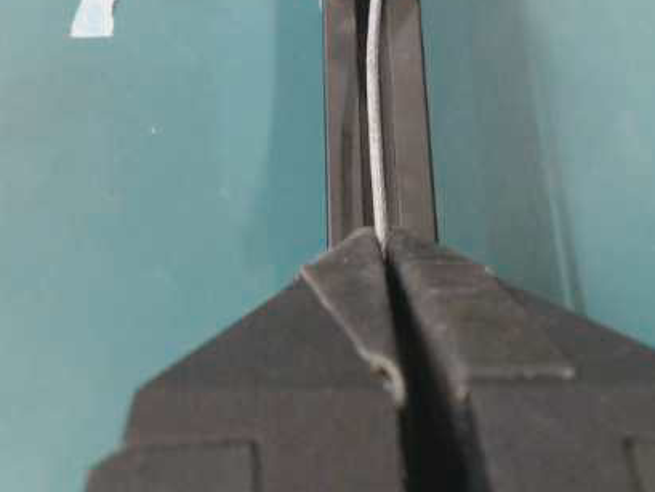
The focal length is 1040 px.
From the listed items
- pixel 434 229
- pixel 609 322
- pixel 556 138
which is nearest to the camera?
pixel 434 229

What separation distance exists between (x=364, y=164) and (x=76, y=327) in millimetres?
74

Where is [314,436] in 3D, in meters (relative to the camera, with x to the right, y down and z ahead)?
(-0.001, 0.015, 0.080)

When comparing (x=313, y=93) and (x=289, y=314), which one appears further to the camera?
(x=313, y=93)

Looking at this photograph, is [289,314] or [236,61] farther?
[236,61]

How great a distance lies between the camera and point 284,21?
0.254 meters

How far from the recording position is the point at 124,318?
0.221 m

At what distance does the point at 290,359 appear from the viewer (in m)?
0.095

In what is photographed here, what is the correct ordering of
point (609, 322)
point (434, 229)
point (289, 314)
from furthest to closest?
point (609, 322) → point (434, 229) → point (289, 314)

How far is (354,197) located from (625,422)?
11.0 centimetres

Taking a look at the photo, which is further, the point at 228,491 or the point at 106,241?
the point at 106,241

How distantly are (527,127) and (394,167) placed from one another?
0.058 meters

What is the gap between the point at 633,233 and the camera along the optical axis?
0.224m

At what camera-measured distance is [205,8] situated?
25.8cm

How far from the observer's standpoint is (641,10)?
0.823ft

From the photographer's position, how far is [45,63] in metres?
0.253

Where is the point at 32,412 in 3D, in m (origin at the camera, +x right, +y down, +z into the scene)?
(-0.060, 0.034, 0.213)

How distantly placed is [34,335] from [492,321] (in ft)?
0.462

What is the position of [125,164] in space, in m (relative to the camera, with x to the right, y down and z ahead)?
(-0.046, -0.019, 0.238)

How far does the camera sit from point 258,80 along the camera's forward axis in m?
0.247

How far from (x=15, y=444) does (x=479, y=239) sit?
0.106m

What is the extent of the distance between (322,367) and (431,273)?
1.36 inches

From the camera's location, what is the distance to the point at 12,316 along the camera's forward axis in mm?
223
